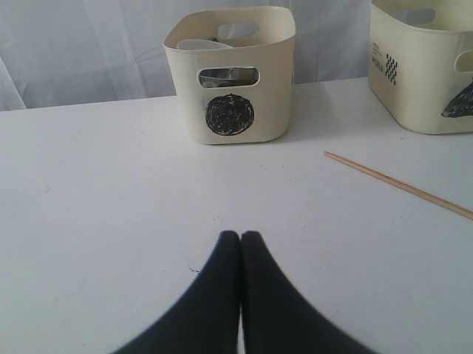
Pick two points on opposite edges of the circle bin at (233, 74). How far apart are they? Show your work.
Actual size ≈ 15.6 cm
Edge pixels: (173, 78), (292, 73)
Apparent size = √((292 - 173)² + (78 - 73)²) = 119 px
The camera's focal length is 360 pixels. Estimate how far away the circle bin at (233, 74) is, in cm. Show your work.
Depth = focal length · actual size / apparent size = 360 · 15.6 / 119 = 47.2 cm
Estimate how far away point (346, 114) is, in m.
0.581
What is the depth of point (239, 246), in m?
0.103
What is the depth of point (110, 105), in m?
0.704
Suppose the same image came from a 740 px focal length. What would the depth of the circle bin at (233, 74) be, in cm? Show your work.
Depth = focal length · actual size / apparent size = 740 · 15.6 / 119 = 97.0 cm
